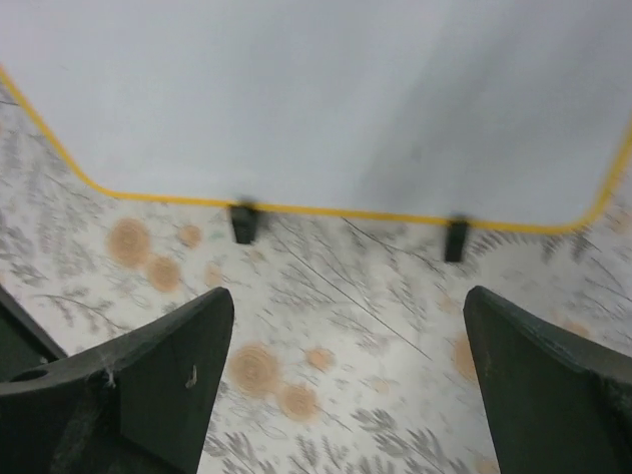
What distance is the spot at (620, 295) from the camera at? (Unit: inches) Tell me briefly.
The camera sees the spot at (620, 295) at a depth of 10.3 in.

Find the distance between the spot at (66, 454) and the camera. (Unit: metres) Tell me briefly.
The spot at (66, 454) appears at a camera distance of 0.065 m.

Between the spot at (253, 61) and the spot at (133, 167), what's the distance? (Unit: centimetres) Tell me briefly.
Taking depth into account, the spot at (253, 61) and the spot at (133, 167) are 13.6 cm apart.

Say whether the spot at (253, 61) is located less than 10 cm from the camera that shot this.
no

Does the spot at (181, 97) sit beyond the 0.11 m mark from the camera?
yes

